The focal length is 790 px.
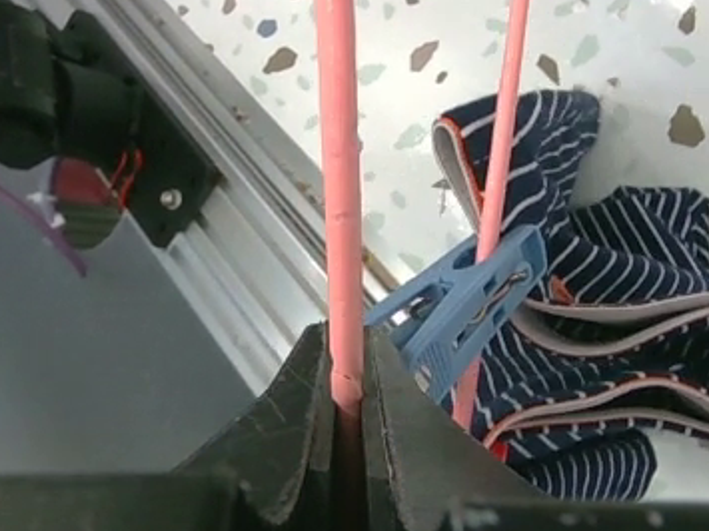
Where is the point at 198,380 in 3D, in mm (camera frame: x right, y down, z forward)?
(-100, 74, 507)

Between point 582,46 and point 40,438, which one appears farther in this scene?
point 40,438

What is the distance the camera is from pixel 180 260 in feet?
1.708

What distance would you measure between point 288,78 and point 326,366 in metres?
0.388

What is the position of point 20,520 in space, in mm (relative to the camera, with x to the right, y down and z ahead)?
(-14, 11, 33)

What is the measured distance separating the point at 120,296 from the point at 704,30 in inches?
15.74

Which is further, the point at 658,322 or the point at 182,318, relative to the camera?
the point at 182,318

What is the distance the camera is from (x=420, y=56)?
429mm

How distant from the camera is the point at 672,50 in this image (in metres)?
0.355

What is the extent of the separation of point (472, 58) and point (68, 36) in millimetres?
318

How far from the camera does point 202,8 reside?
0.524 m

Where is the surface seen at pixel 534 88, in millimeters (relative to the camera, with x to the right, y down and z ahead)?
(90, -89, 392)

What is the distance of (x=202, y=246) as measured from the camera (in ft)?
1.676

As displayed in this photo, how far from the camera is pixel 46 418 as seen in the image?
0.591 metres

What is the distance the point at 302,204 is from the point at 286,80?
0.078 m

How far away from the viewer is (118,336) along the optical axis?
550 millimetres

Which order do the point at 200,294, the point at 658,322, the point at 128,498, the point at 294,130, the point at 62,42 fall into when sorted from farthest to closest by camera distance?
the point at 62,42 > the point at 200,294 > the point at 294,130 > the point at 658,322 > the point at 128,498

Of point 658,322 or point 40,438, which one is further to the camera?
point 40,438

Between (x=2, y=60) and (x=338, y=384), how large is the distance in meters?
0.395

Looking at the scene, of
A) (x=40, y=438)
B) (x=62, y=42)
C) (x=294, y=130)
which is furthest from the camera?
(x=40, y=438)

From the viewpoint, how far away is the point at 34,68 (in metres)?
0.445

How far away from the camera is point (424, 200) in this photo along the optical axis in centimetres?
42.4

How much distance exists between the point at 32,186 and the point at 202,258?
7.67 inches
